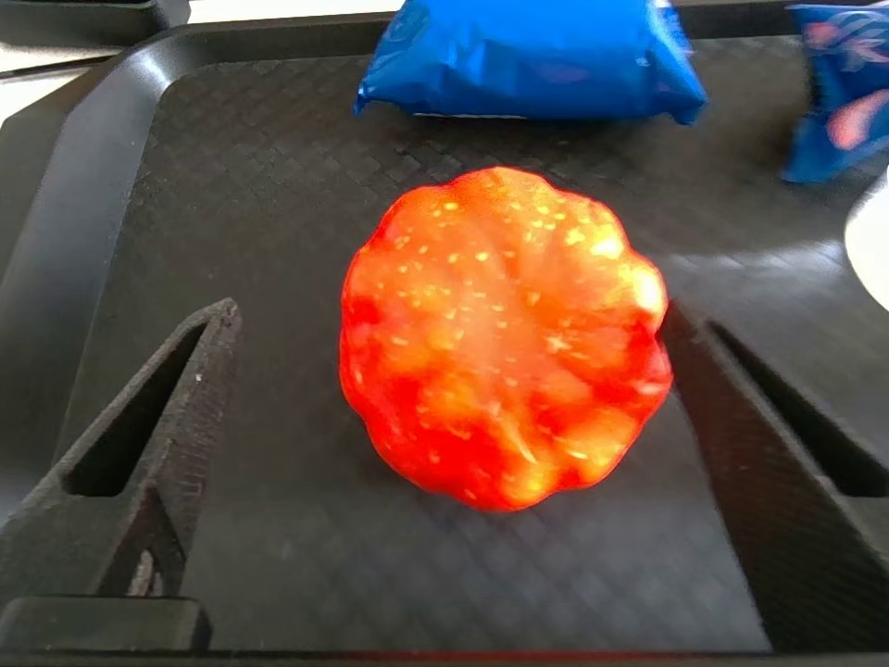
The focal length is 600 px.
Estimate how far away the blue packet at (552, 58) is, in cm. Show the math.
Actual span ≈ 11.1 cm
Endpoints: (375, 53), (688, 62)
Apparent span = sqrt((688 - 375)^2 + (62 - 53)^2) = 313 px
Distance = focal length * actual span / apparent span = 600 * 11.1 / 313 = 21.3 cm
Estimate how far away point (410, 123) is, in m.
0.239
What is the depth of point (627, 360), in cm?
12.6
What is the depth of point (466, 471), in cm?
13.0
